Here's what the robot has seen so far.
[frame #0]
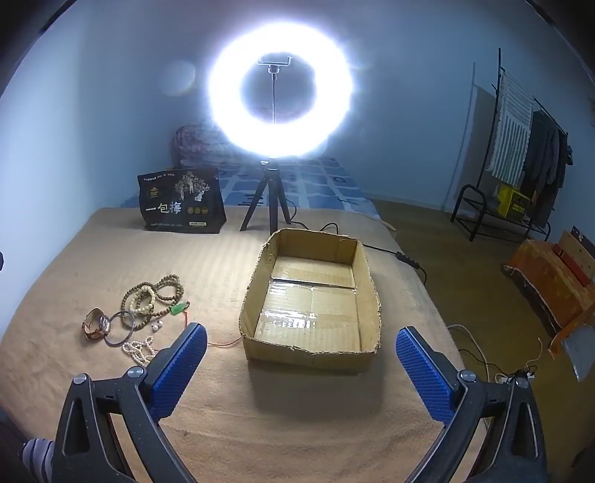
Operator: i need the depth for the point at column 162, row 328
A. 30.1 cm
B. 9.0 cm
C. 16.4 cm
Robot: A. 30.1 cm
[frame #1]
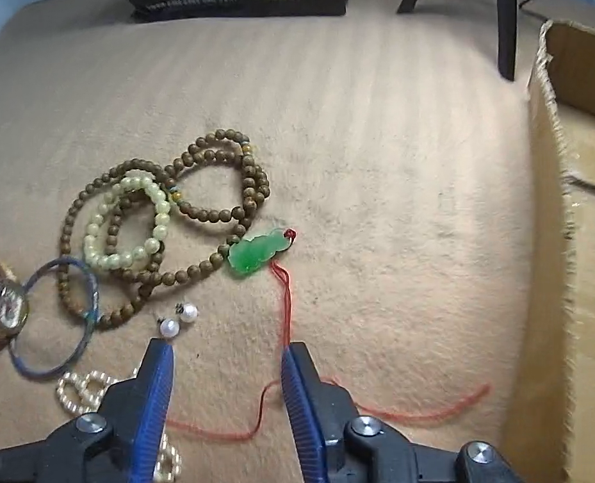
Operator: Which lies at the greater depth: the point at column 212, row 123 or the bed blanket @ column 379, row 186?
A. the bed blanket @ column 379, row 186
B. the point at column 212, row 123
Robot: B. the point at column 212, row 123
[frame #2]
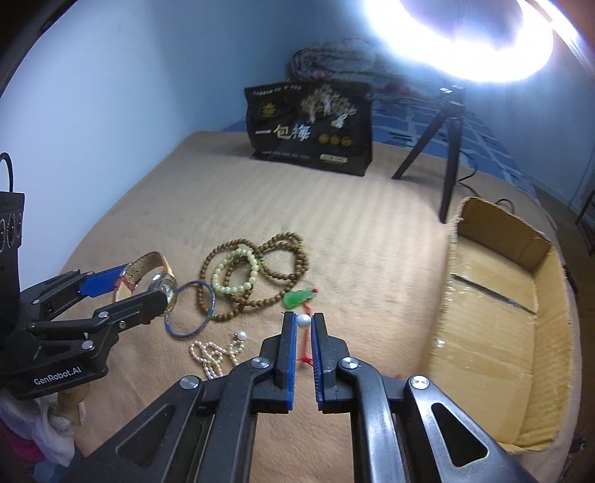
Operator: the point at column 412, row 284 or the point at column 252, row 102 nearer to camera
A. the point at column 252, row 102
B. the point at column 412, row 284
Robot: B. the point at column 412, row 284
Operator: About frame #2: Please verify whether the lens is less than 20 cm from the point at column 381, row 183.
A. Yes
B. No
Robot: B. No
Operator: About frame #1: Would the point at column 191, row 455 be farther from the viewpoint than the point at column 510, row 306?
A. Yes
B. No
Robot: B. No
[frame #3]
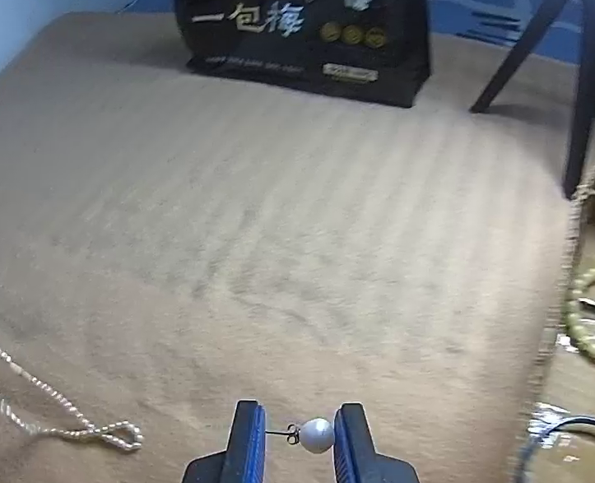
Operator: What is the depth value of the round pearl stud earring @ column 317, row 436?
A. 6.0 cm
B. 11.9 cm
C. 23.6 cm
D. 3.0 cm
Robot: B. 11.9 cm
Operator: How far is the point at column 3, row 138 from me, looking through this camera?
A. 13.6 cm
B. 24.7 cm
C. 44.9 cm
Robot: C. 44.9 cm
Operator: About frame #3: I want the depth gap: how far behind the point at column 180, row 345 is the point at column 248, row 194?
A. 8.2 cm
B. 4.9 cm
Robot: A. 8.2 cm
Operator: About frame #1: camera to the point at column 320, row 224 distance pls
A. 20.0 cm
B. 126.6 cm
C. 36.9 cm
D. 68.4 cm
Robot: A. 20.0 cm
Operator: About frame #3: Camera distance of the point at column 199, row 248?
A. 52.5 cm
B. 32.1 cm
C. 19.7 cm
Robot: B. 32.1 cm
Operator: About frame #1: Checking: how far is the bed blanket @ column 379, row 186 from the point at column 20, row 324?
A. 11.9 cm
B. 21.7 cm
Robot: B. 21.7 cm
